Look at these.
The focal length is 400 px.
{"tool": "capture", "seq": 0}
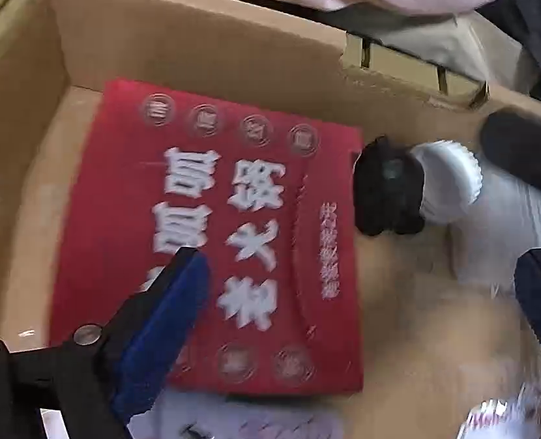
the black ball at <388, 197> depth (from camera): 16.6 centimetres.
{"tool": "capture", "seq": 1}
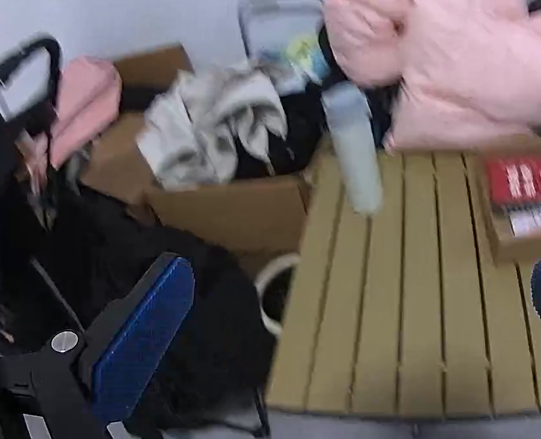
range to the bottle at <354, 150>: 58.3 centimetres.
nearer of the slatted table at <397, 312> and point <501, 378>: Point <501, 378>.
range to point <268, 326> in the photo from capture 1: 84.3 centimetres.
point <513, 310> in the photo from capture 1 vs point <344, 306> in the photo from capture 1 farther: Point <344, 306> in the photo from capture 1.
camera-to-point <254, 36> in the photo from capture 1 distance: 117.7 centimetres.
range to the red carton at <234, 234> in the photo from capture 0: 13.4 centimetres.
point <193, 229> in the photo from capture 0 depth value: 13.1 centimetres.
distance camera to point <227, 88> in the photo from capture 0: 15.4 centimetres.
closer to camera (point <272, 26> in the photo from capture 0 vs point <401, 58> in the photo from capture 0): Point <272, 26> in the photo from capture 0.
